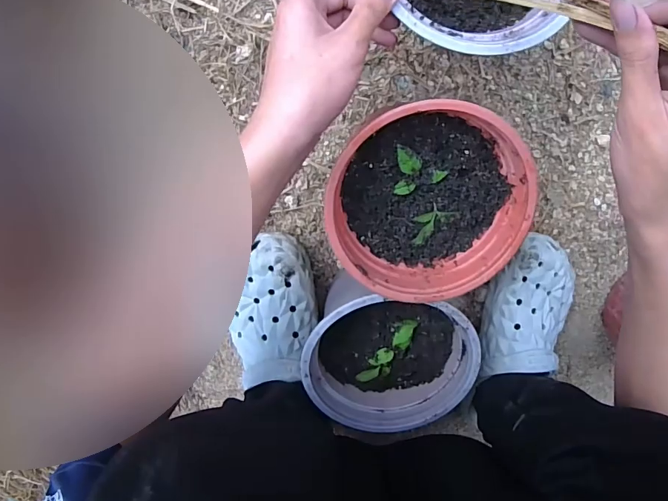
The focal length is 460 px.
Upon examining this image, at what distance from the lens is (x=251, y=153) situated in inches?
11.19

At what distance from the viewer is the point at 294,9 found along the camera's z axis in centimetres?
26.9

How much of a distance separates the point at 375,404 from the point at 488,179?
0.272 m

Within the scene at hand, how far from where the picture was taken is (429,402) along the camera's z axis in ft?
1.542

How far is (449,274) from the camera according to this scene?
411 millimetres

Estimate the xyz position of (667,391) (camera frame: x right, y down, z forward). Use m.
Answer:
(0.259, 0.126, 0.286)

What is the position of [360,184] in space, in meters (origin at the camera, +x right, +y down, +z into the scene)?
(0.022, -0.056, 0.384)

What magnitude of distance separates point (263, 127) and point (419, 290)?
20.4 cm

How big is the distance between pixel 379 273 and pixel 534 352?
0.235 metres

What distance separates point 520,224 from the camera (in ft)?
1.232

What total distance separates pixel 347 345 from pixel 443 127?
0.802 ft

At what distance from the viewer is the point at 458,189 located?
0.392 metres

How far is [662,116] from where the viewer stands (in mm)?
179

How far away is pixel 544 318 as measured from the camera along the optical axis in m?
0.507

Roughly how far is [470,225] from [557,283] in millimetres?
178

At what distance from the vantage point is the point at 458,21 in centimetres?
31.8

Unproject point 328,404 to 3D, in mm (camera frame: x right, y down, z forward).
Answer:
(-10, 158, 452)
